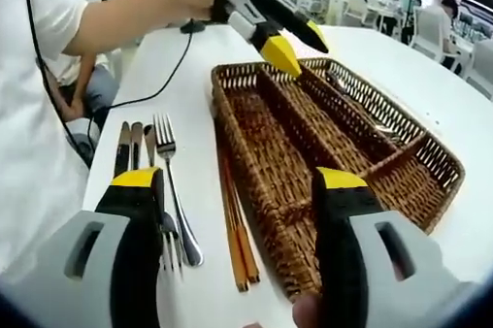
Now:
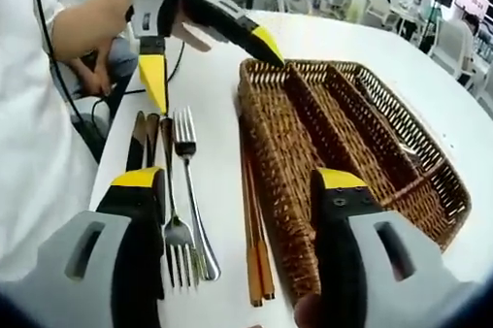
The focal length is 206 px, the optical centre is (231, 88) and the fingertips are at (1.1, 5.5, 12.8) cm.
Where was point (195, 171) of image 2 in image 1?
[175, 168]
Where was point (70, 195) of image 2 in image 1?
[66, 200]
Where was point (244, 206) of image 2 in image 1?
[222, 194]
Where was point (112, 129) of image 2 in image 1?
[100, 139]
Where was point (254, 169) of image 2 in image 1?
[229, 160]
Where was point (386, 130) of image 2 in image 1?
[361, 115]
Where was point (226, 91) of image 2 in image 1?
[200, 97]
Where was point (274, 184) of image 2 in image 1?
[248, 172]
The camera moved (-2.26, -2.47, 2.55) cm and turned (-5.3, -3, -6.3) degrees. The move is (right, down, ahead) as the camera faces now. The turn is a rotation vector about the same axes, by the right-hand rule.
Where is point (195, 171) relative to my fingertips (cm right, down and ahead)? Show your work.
Same point in image 1: (175, 168)
Lens distortion: small
Corrected for the turn = (175, 168) rotated by (5.3, 3, 6.3) degrees = (181, 140)
Parallax in y = 140 - 171 = -31 px
Pixels from centre = 140 - 88 = 52 px
Depth = (focal length * move down - pixels from centre * move ahead) / parallax = (206 * (-2.47) - 52 * 2.55) / (-31) = (-508.82 - 132.6) / (-31) = -641.42 / (-31) = 20.7 cm
Right of the camera ≈ -3.9 cm
Down from the camera ≈ 8.9 cm
Offset = (right, down, depth) - fingertips = (-3.9, 8.9, 20.7) - (1.1, 5.5, 12.8) = (-5.0, 3.4, 7.9) cm
Would the fingertips close on that exact spot? no
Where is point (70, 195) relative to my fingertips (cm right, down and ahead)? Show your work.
Same point in image 1: (66, 200)
Lens distortion: too large to triangulate
Depth by eye ≈ 14.5 cm
Right of the camera ≈ -17.2 cm
Down from the camera ≈ 11.4 cm
Offset = (right, down, depth) - fingertips = (-17.2, 11.4, 14.5) - (1.1, 5.5, 12.8) = (-18.3, 5.9, 1.7) cm
Would the fingertips close on that exact spot? no
